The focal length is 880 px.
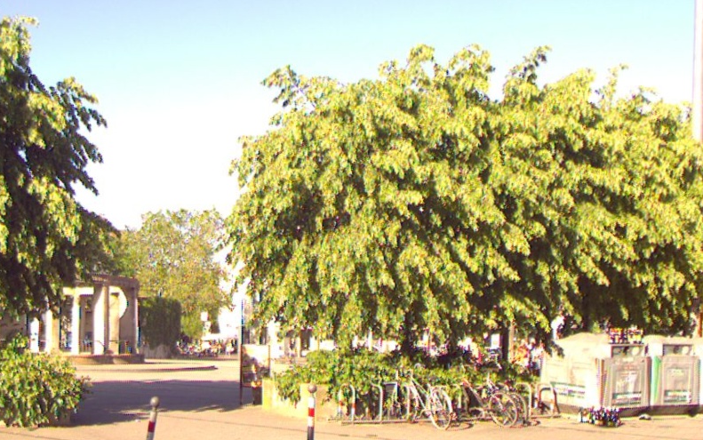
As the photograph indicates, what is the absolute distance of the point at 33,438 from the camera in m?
11.4

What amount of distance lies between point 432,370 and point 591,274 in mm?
3877

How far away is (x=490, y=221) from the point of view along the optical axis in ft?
56.3

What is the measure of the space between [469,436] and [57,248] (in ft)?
24.2

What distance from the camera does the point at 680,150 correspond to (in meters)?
21.0

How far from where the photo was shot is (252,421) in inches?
567

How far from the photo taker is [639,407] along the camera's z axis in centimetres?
1872

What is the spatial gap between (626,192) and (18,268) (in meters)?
13.1

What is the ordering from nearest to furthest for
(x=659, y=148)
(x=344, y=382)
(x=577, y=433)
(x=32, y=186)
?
(x=32, y=186), (x=577, y=433), (x=344, y=382), (x=659, y=148)

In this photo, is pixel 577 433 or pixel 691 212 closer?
pixel 577 433

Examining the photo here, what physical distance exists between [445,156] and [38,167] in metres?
7.67

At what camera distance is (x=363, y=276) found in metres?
15.7

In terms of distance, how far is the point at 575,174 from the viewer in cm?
1891

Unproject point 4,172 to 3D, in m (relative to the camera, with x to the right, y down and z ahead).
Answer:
(-5.52, -0.77, 13.44)

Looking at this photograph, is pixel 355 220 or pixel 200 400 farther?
pixel 200 400

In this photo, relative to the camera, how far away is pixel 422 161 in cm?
1663

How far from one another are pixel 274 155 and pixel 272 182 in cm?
81

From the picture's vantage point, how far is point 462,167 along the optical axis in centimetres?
1727

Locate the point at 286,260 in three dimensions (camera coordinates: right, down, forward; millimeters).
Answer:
(-1233, 734, 16486)

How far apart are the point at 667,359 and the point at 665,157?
15.2 feet

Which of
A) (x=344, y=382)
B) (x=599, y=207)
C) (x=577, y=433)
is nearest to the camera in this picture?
(x=577, y=433)

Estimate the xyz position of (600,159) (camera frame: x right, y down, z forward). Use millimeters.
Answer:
(4950, -1114, 19405)

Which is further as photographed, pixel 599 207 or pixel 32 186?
pixel 599 207
